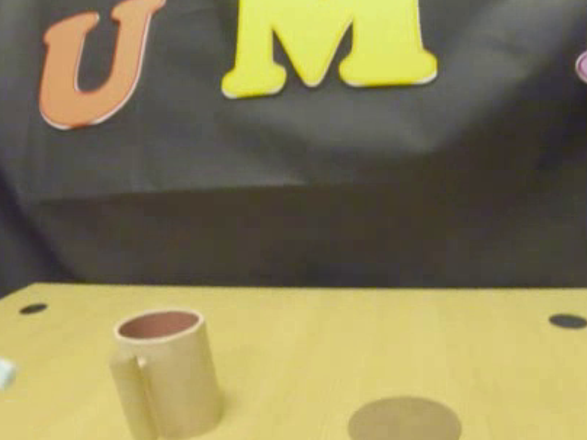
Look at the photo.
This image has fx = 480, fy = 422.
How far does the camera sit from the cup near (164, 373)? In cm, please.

About 32.8 cm from the camera.

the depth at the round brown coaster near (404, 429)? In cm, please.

Roughly 32.2 cm.

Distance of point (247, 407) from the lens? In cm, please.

Its depth is about 38.1 cm.

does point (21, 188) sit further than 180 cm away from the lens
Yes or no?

No.

